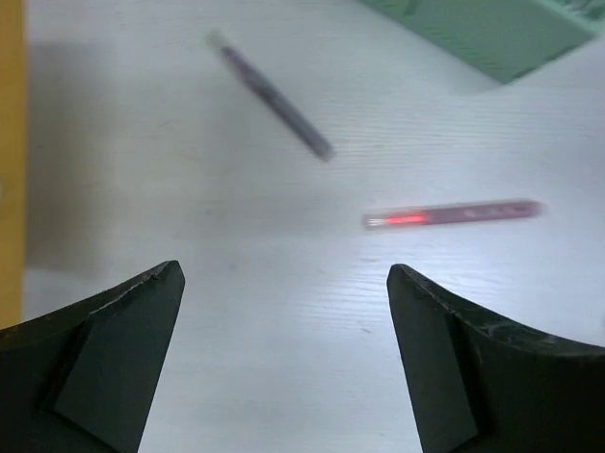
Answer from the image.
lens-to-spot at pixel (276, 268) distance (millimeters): 283
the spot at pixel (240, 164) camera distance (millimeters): 276
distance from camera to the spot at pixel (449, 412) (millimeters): 91
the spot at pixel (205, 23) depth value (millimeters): 266
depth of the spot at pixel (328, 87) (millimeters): 264
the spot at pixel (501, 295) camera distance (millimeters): 271
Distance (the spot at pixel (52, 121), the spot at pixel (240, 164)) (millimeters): 150
